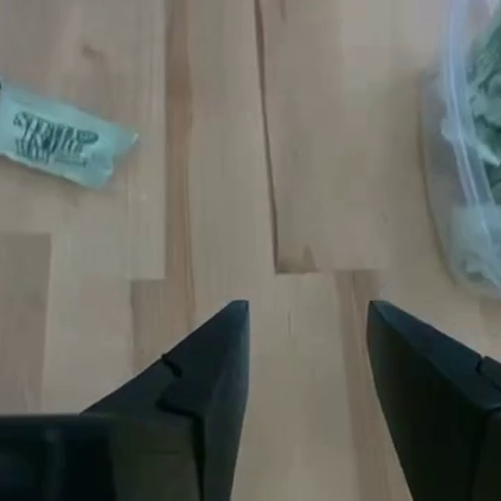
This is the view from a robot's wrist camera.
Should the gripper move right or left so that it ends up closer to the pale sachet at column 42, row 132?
left
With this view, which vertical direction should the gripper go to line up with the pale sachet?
up
